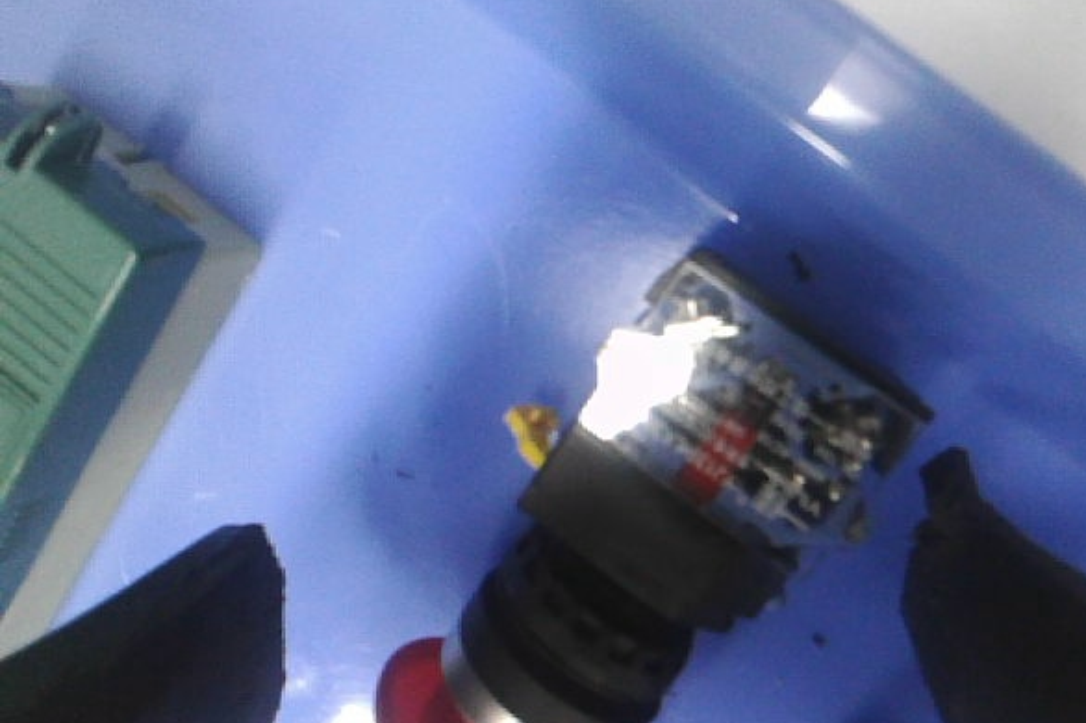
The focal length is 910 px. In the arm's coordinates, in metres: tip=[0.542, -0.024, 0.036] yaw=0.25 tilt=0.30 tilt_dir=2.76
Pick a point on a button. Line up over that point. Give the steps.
Button: at (649, 558)
Going straight down, the gripper lands at: (591, 632)
Gap right in the picture ≈ 0.009 m
Gap up in the picture ≈ 0.014 m
Picture right, in the arm's axes = (cos(yaw), sin(yaw)) = (cos(0.25), sin(0.25)) = (0.969, 0.247)
Picture up, in the arm's axes = (-sin(yaw), cos(yaw)) = (-0.247, 0.969)
Move = gap right × picture right + gap up × picture up = 0.009 × (0.969, 0.247) + 0.014 × (-0.247, 0.969) = (0.005, 0.016) m
Goal = tip + move = (0.542, -0.024) + (0.005, 0.016) = (0.547, -0.008) m
Length of the move = √(0.005² + 0.016²) = 0.017 m
Already lined up (within 0.02 m)? 0.017 < 0.02, so yes
